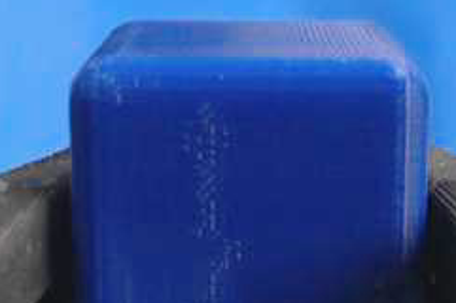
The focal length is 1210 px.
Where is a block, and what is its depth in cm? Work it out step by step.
Pixel: (252, 213)
Edge pixels: (72, 217), (424, 217)
Size in pixels = 424 − 72 = 352 px
True size ≈ 3.8 cm
Distance = focal length × true size / size in pixels = 1210 × 3.8 / 352 = 13.1 cm
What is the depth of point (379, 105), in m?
0.13
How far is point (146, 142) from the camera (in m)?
0.13
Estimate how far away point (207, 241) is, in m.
0.13
